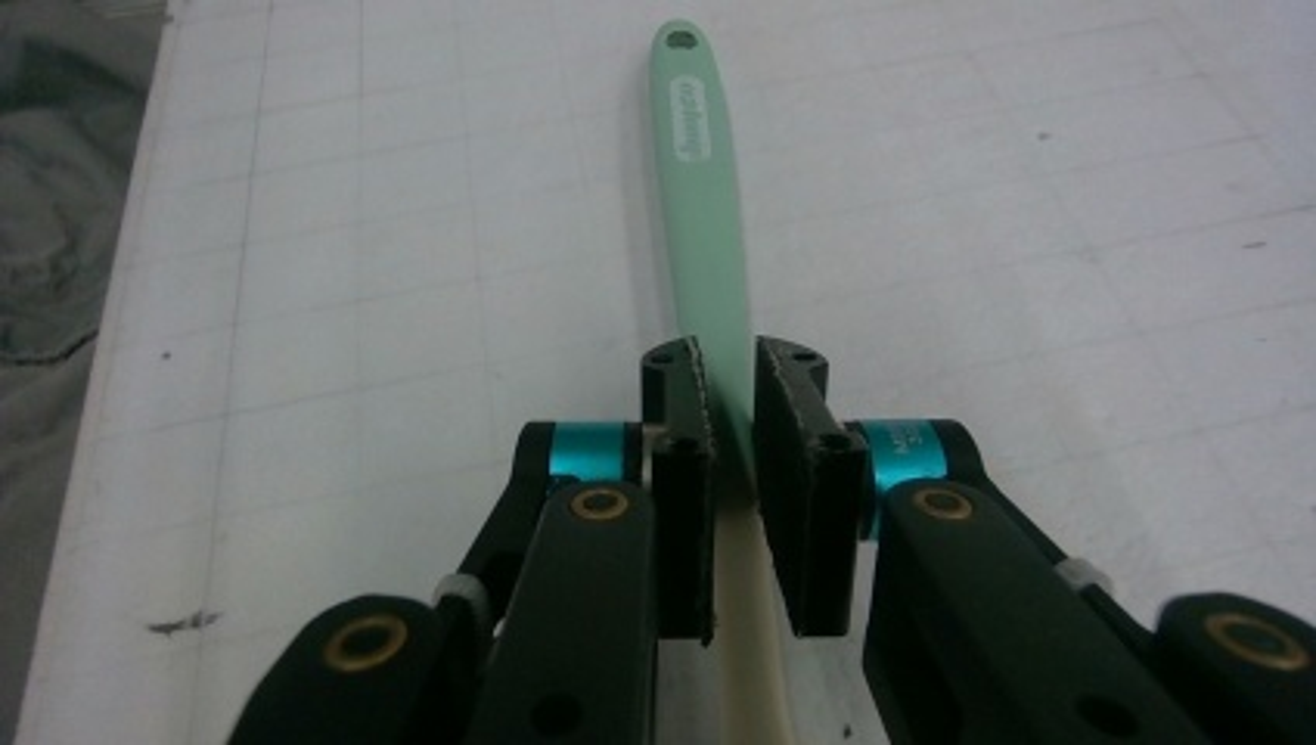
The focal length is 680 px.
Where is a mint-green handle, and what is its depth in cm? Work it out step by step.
Pixel: (706, 203)
Opposite edges: (669, 255), (743, 246)
Apparent size = sqrt((743 - 669)^2 + (255 - 246)^2) = 75 px
Physical size ≈ 1.4 cm
Depth = focal length * physical size / apparent size = 680 * 1.4 / 75 = 12.7 cm
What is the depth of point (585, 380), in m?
0.122
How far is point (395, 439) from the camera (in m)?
0.118
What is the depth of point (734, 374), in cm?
10.2
